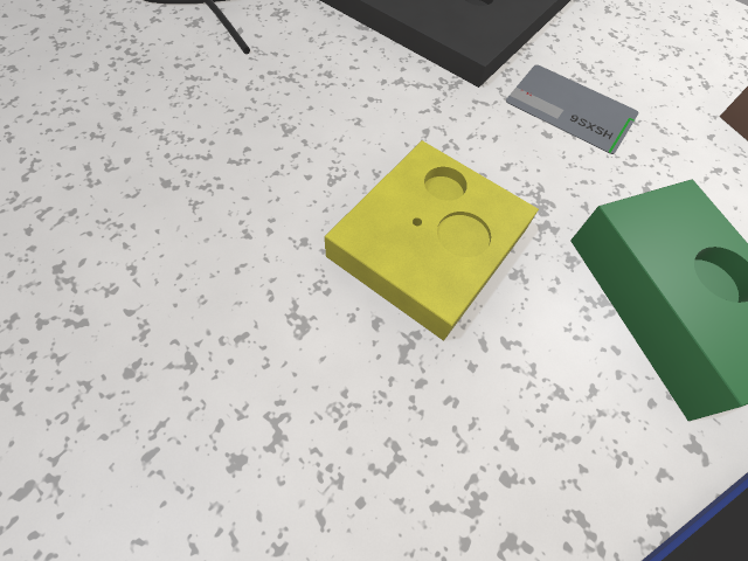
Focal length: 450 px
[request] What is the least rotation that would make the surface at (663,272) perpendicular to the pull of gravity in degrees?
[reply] around 0°
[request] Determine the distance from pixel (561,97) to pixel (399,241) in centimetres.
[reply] around 20 centimetres
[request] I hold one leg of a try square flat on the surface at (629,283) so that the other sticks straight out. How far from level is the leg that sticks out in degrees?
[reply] around 0°
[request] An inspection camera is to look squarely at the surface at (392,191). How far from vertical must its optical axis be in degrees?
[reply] around 0°
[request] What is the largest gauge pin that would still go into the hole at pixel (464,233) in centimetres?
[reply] around 3 centimetres
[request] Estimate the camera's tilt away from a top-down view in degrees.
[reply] around 28°
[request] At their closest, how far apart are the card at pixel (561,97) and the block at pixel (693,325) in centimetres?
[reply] around 5 centimetres
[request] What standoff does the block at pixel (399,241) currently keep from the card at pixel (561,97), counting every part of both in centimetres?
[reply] around 9 centimetres
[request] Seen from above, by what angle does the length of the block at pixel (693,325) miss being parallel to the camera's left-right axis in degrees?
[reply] around 70°
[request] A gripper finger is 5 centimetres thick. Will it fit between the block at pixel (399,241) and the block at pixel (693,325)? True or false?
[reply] false
